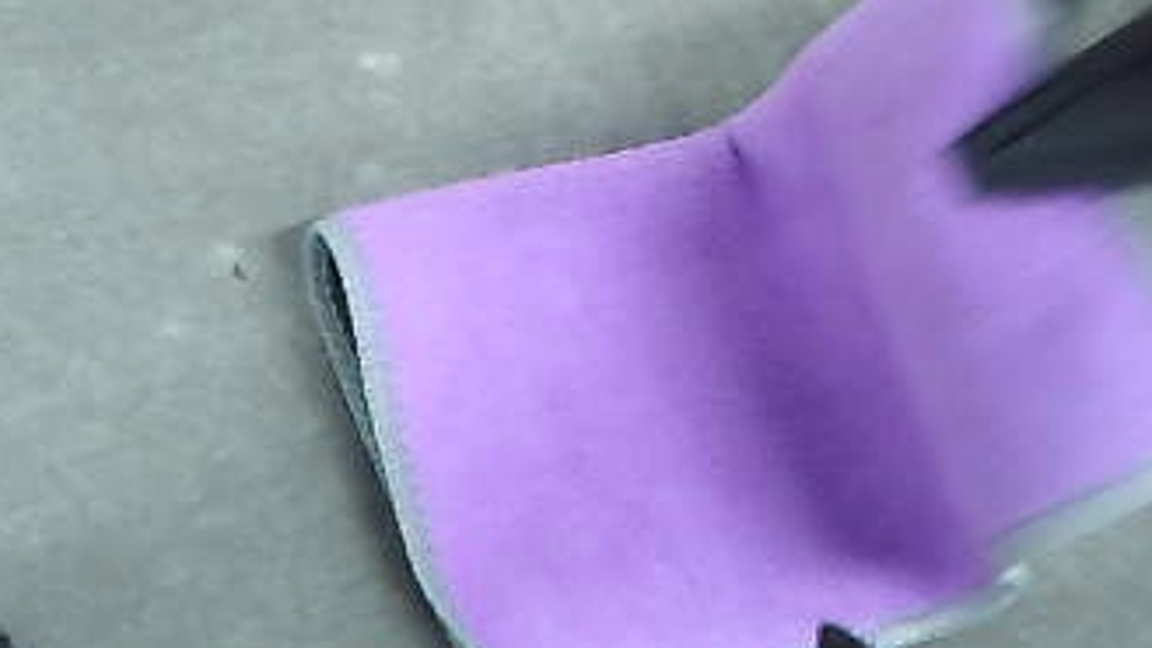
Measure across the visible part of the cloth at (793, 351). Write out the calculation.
Actual size ≈ 15.0 cm
Opposite edges: (403, 529), (1114, 206)
Size in pixels = √((1114 - 403)² + (529 - 206)²) = 781 px
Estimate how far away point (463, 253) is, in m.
0.350
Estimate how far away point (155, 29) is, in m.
0.386
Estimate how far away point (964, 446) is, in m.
0.307
